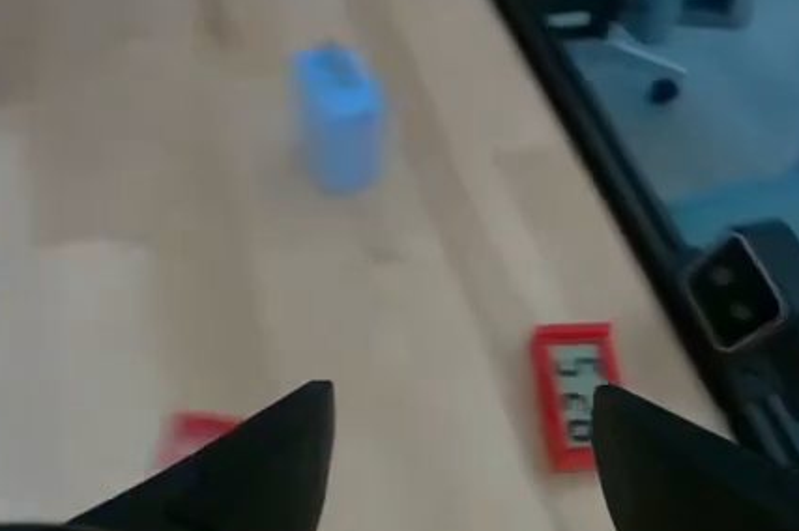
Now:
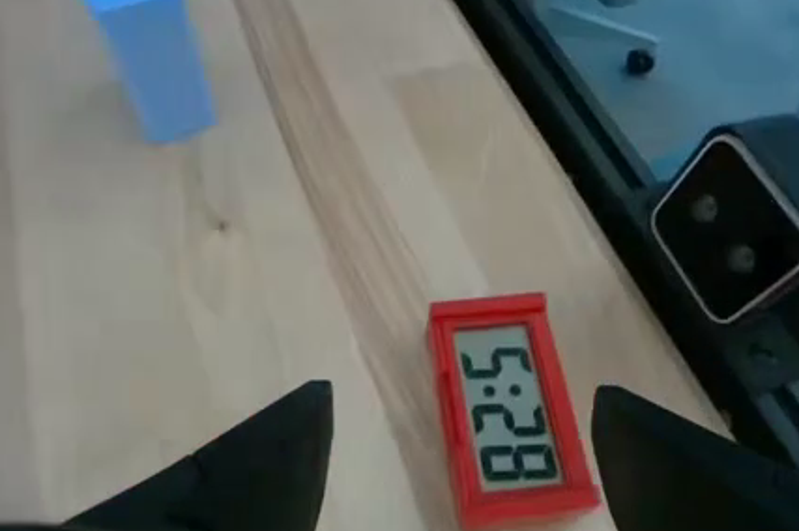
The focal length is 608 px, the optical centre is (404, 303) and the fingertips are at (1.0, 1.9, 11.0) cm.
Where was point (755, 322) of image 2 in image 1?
[747, 353]
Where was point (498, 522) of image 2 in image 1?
[577, 467]
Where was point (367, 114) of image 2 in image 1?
[482, 181]
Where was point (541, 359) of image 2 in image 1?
[606, 366]
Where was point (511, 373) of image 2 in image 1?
[587, 374]
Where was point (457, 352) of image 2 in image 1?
[552, 358]
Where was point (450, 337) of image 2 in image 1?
[547, 348]
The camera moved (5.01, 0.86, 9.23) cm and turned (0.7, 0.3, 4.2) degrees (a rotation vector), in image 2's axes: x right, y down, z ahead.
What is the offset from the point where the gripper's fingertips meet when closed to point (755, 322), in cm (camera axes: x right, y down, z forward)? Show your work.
In image 1: (747, 353)
Lens distortion: small
Without the rotation = (747, 353) rotated by (-0.7, -0.3, -4.2) degrees = (746, 335)
Disparity in y = 335 - 322 = 13 px
Pixels from centre = 335 - 303 = 32 px
Depth = (focal length × move down - pixels from centre × move ahead) / disparity = (608 × 0.86 - 32 × 9.23) / 13 = (522.88 - 295.36) / 13 = 227.52 / 13 = 17.5 cm
Right of the camera = (x - centre x) × depth / focal length = (755 - 404) × 17.5 / 608 = 10.1 cm
Down from the camera = (y - centre y) × depth / focal length = (322 - 303) × 17.5 / 608 = 0.5 cm
Offset = (right, down, depth) - fingertips = (10.1, 0.5, 17.5) - (1.0, 1.9, 11.0) = (9.1, -1.4, 6.5) cm
Would the fingertips close on that exact spot? no
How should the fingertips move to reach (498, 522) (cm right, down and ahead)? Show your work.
In image 1: (577, 467)
Lens distortion: small
Without the rotation = (577, 467) rotated by (-0.7, -0.3, -4.2) degrees = (586, 462)
Disparity in x = 586 - 498 = 88 px
Pixels from centre = 586 - 404 = 182 px
Depth = (focal length × move right - pixels from centre × move ahead) / disparity = (608 × 5.01 - 182 × 9.23) / 88 = (3046.08 - 1679.86) / 88 = 1366.22 / 88 = 15.5 cm
Right of the camera = (x - centre x) × depth / focal length = (498 - 404) × 15.5 / 608 = 2.4 cm
Down from the camera = (y - centre y) × depth / focal length = (522 - 303) × 15.5 / 608 = 5.6 cm
Offset = (right, down, depth) - fingertips = (2.4, 5.6, 15.5) - (1.0, 1.9, 11.0) = (1.4, 3.7, 4.5) cm
Would the fingertips close on that exact spot? no
